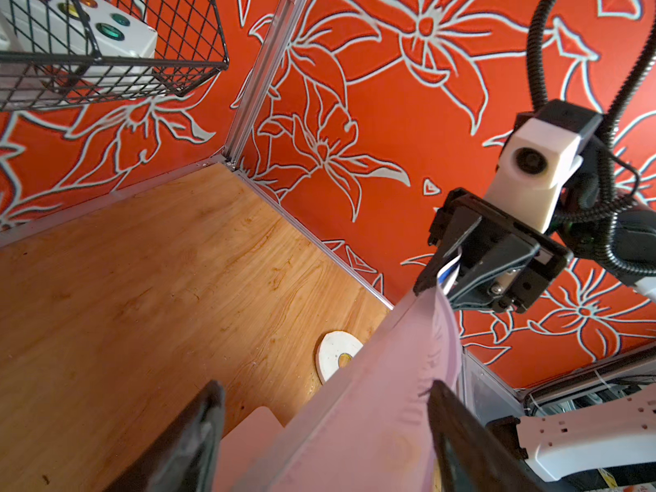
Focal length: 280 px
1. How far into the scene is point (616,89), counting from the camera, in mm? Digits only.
435
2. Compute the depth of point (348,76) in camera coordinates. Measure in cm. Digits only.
56.6
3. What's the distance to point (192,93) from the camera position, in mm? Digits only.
495
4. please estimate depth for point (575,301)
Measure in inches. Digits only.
24.3
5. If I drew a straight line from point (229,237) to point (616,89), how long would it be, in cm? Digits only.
70.6
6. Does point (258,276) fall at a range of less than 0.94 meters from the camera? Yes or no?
yes
